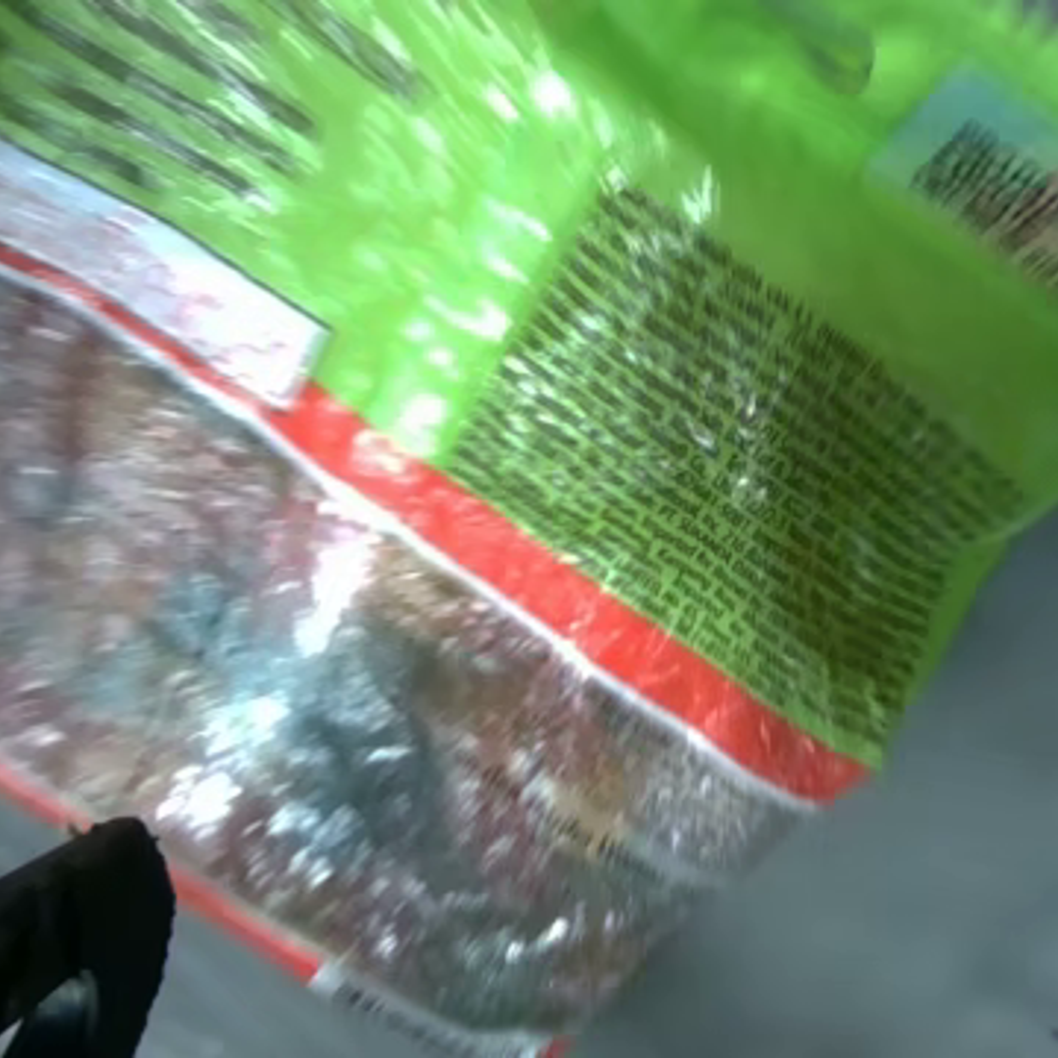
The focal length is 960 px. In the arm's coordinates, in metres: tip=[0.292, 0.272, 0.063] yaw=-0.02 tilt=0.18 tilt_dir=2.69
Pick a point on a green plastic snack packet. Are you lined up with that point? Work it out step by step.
Green plastic snack packet: pixel (506, 362)
Where the gripper would land: (673, 734)
Gap right in the image ≈ -0.020 m
Gap up in the image ≈ 0.045 m
Image right, in the arm's axes = (cos(yaw), sin(yaw)) = (cos(-0.02), sin(-0.02)) = (1.000, -0.020)
Image up, in the arm's axes = (-sin(yaw), cos(yaw)) = (0.020, 1.000)
Move = gap right × image right + gap up × image up = -0.020 × (1.000, -0.020) + 0.045 × (0.020, 1.000) = (-0.019, 0.045) m
New position = tip + move = (0.292, 0.272) + (-0.019, 0.045) = (0.273, 0.317) m
Length of the move = √((-0.019)² + 0.045²) = 0.049 m
Lined up (within 0.02 m)? 0.049 ≥ 0.02, so no
